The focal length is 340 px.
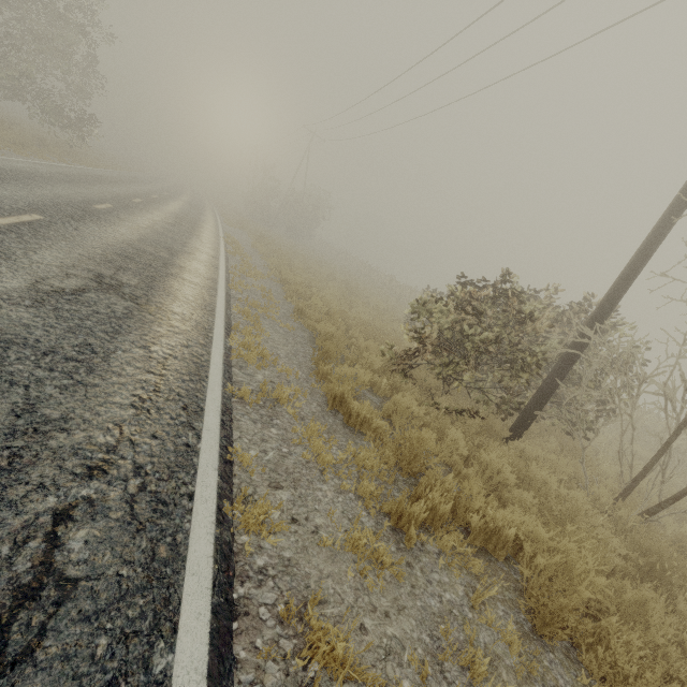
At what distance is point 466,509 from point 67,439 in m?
3.95

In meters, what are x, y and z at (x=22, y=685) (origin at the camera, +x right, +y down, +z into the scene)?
(-1.29, 1.38, 1.38)

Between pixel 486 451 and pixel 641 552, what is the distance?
7.77 feet

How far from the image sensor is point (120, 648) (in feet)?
5.32

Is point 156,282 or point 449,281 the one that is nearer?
point 156,282

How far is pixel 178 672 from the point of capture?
1.65m

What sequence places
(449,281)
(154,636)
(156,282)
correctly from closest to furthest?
(154,636) < (156,282) < (449,281)

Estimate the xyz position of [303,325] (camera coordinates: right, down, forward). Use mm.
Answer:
(-1043, -459, 8898)

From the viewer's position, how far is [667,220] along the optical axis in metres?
5.96

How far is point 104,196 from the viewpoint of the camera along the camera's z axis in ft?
39.7

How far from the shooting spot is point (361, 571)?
2771 mm

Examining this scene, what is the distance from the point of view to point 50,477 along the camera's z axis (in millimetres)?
2191

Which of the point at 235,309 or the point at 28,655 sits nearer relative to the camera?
the point at 28,655

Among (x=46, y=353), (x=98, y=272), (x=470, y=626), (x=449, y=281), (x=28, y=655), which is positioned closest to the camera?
(x=28, y=655)

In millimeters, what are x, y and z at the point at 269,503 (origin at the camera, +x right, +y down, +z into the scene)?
(-599, 1308, 2799)

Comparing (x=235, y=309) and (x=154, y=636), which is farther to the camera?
(x=235, y=309)

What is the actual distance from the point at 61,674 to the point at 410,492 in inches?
133

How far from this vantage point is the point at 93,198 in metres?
11.1

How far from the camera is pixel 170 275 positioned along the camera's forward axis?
7.18m

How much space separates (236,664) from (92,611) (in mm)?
800

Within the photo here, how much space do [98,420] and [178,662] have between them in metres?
1.88

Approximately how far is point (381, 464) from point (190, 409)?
2.32m

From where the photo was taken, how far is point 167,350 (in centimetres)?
434
